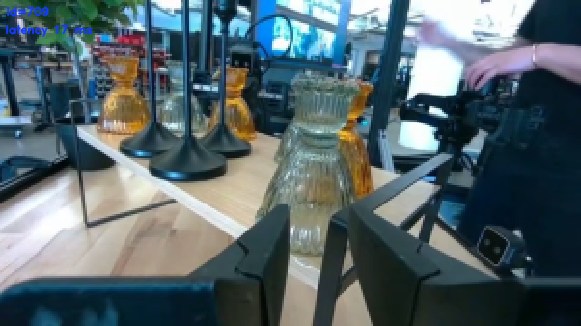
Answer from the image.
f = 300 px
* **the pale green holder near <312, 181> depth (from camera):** 0.16 meters
